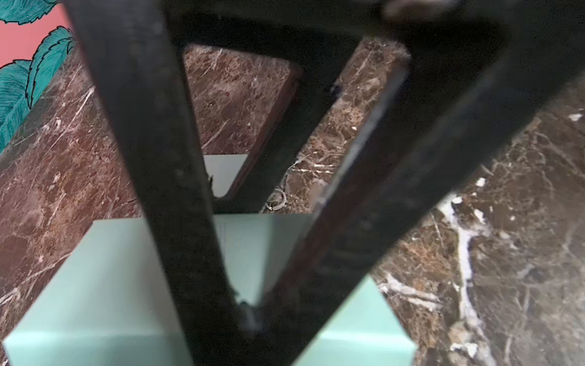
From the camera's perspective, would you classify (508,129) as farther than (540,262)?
No

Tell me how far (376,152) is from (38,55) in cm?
70.6

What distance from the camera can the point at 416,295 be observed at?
24.3 centimetres

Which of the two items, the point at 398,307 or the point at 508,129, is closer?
the point at 508,129

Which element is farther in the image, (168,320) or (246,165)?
(246,165)

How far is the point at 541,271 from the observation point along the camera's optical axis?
23.9cm

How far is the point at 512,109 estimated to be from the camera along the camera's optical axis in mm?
47

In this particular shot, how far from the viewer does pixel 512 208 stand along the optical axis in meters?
0.260

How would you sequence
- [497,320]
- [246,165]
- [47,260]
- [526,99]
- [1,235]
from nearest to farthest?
[526,99], [246,165], [497,320], [47,260], [1,235]

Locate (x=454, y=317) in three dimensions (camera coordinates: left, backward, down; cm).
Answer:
(-9.2, -23.4, 7.6)

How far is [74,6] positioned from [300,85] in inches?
3.14

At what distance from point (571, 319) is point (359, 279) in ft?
0.729

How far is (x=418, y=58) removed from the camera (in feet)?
0.176

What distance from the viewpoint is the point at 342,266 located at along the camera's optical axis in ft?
0.179

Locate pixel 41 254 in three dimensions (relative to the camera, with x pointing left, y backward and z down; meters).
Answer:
(0.283, -0.328, 0.076)

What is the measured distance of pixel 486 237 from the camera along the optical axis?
10.00 inches

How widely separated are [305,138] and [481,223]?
0.191m

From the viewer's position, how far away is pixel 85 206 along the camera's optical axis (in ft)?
1.148

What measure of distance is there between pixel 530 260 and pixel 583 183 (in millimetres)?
59

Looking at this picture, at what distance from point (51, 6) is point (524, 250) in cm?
74.5

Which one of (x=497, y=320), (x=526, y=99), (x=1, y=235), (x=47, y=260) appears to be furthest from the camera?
(x=1, y=235)

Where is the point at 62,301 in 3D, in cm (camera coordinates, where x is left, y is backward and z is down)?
(5.0, -6.5, 2.5)

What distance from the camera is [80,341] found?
0.057 metres
